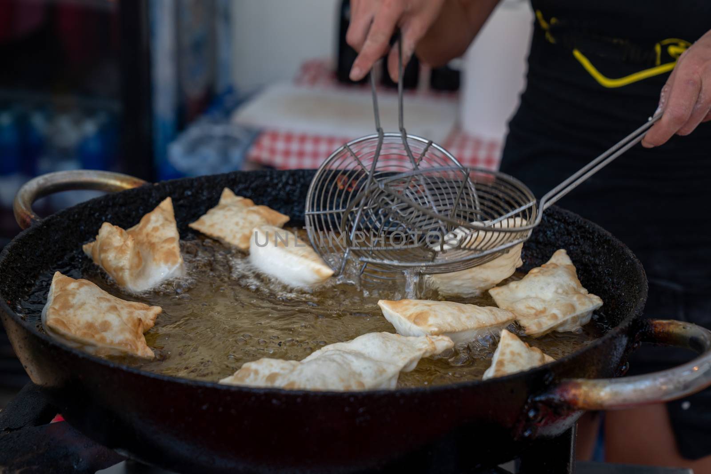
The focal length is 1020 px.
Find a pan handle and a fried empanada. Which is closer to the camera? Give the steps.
Pan handle: pixel (66, 185), depth ≈ 105.5 cm
Fried empanada: pixel (343, 364), depth ≈ 81.6 cm
Comparison: 81.6 < 105.5
Closer: fried empanada
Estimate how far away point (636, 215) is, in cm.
117.4
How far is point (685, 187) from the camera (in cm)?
114.7
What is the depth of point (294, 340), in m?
0.910
